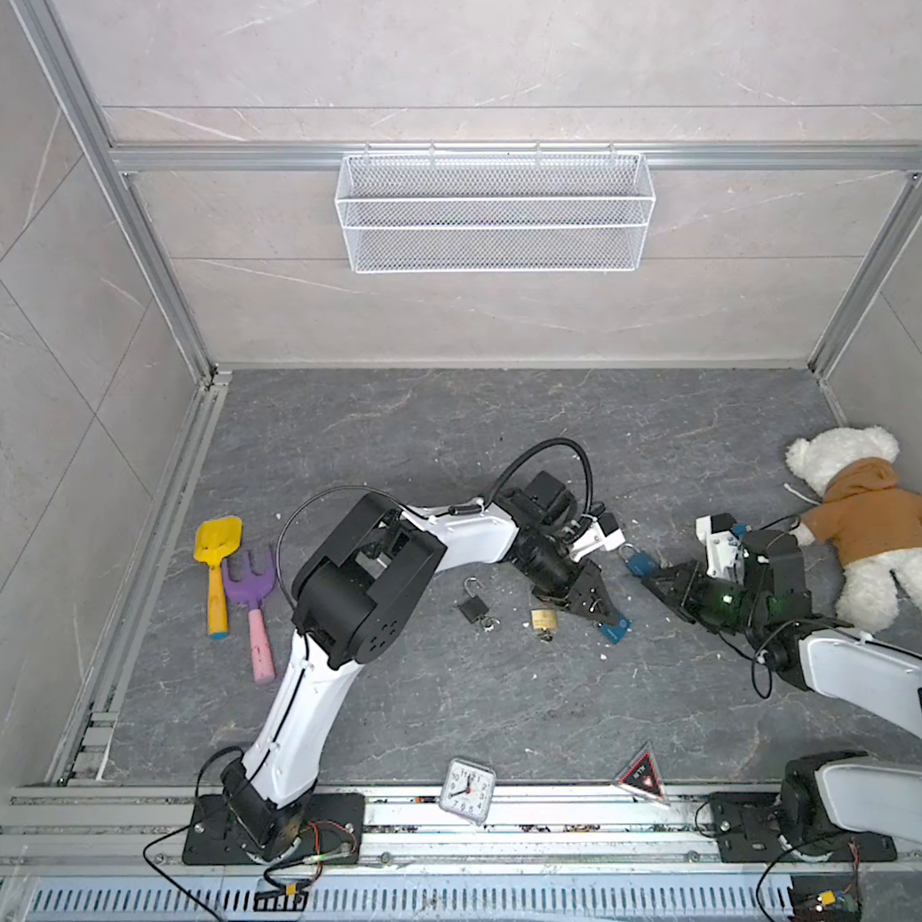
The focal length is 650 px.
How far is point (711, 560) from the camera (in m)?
0.827
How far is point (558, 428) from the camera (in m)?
1.145
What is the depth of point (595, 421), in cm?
115.5
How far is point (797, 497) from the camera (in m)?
1.045
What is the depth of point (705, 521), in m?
0.873
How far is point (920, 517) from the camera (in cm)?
96.1
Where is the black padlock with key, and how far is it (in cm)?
(475, 610), 91.7 cm
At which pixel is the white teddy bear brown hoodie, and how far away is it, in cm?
(876, 528), 94.7 cm
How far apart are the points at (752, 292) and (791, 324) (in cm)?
12.2
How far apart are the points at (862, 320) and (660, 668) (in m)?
0.736
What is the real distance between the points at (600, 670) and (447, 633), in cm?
21.4
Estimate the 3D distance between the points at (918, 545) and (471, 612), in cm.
64.5
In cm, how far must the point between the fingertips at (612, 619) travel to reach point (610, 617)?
1.3
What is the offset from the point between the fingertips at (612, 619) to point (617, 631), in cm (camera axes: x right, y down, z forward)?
0.6, 1.5, -0.7
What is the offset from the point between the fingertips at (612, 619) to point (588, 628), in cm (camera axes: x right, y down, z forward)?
-2.9, 1.9, 2.2
